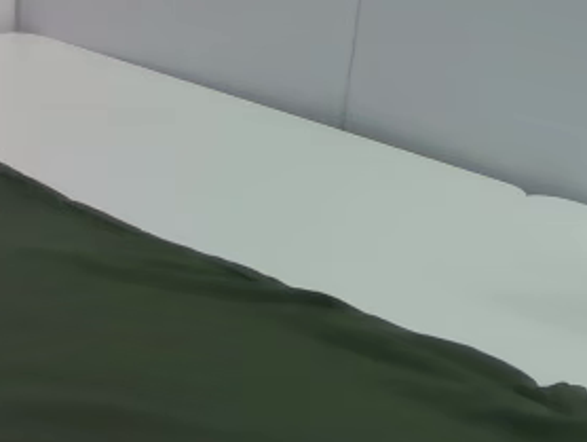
point x=146, y=153 z distance from camera: 38.1 inches
point x=332, y=41 z distance from camera: 43.8 inches
point x=136, y=413 z distance from camera: 22.1 inches
point x=347, y=185 z distance from camera: 37.8 inches
point x=368, y=187 z distance from camera: 37.8 inches
point x=193, y=15 z distance from camera: 47.0 inches
